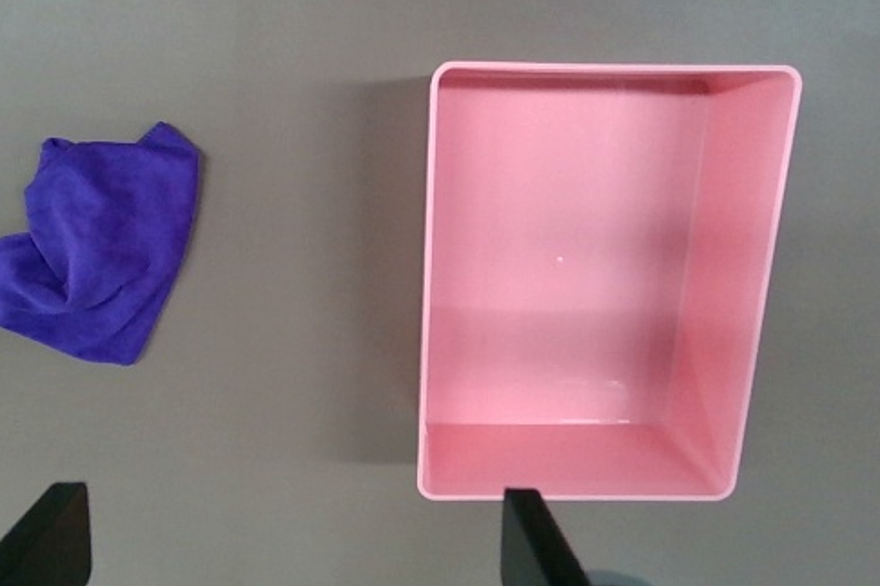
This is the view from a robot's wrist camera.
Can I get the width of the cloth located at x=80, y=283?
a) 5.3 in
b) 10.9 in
a) 5.3 in
